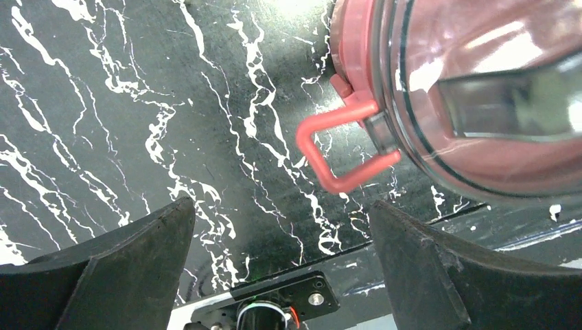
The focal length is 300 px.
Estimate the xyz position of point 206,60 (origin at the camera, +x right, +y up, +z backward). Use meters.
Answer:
(-0.074, 0.101, -0.278)

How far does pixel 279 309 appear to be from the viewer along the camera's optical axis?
386mm

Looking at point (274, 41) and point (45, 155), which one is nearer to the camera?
point (274, 41)

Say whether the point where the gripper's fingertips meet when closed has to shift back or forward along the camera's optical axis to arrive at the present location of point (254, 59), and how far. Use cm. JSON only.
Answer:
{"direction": "forward", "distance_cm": 12.7}

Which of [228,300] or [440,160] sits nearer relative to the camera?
[440,160]

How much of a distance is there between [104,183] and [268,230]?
193 mm

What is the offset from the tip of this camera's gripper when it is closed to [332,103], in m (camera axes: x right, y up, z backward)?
(0.048, 0.081, -0.142)

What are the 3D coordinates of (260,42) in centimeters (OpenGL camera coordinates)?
(-2.3, 11.5, -27.1)

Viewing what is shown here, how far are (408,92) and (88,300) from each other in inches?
4.53

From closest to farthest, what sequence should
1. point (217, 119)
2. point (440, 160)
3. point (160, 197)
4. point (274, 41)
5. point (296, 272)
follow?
point (440, 160), point (274, 41), point (217, 119), point (160, 197), point (296, 272)

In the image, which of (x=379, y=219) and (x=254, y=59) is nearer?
(x=379, y=219)

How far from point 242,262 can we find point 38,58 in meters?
0.304

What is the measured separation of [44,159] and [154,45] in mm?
185

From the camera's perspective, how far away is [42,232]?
36.2 centimetres

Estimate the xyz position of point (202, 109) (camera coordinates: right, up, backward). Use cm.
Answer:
(-8.3, 5.8, -29.7)

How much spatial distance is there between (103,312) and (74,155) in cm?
30.8

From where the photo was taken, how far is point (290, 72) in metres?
0.281

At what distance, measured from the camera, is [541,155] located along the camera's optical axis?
0.423 feet

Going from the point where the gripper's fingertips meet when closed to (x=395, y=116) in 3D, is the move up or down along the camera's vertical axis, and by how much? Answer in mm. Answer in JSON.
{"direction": "up", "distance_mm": 37}

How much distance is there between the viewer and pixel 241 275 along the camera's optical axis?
0.384 meters

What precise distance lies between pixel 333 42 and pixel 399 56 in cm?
17.1

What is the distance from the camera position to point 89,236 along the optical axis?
0.363 metres

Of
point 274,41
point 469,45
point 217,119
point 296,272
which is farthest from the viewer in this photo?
point 296,272

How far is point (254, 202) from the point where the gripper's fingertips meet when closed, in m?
0.194

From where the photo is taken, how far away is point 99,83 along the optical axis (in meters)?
0.288

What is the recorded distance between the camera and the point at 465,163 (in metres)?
0.121

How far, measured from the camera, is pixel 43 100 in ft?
0.969
